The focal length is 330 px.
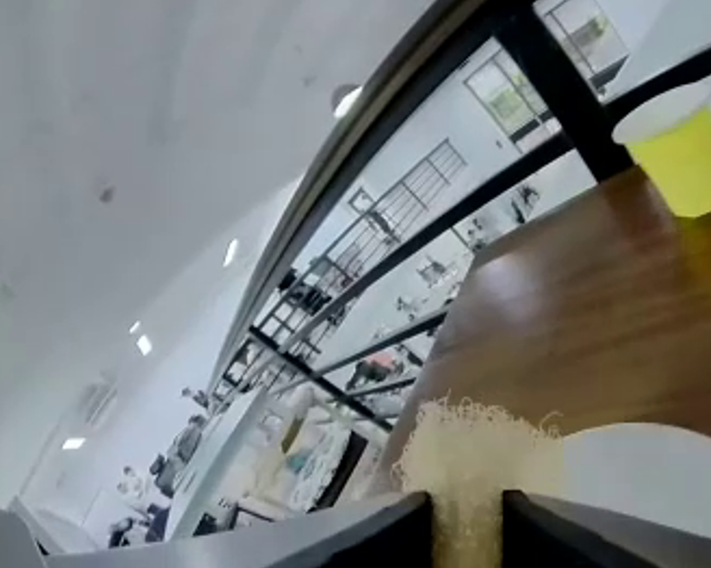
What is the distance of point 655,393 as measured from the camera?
107 millimetres

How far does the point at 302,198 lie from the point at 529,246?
470 millimetres

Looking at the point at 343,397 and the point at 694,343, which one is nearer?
the point at 694,343

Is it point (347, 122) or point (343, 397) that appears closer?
point (347, 122)

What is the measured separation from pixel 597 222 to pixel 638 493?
0.818 feet

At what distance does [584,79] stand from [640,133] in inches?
9.24

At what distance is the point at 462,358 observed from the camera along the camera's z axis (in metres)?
0.275

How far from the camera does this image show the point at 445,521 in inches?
3.44

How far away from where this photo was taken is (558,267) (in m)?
0.250

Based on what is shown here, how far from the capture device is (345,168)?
22.40 inches

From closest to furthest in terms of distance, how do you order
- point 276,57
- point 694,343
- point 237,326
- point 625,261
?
point 694,343 → point 625,261 → point 237,326 → point 276,57

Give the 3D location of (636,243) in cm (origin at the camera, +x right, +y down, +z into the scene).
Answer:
(20.4, -3.9, 18.7)

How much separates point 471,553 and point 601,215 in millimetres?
302

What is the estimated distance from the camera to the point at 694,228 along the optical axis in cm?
14.5

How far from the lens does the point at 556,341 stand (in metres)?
0.191

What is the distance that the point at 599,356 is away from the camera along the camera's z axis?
15.2 centimetres

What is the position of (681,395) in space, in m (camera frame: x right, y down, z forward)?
(0.145, 0.048, 0.094)

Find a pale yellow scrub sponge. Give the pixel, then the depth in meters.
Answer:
(467,523), 0.085 meters

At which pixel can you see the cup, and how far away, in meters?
(683, 161), 0.134 meters
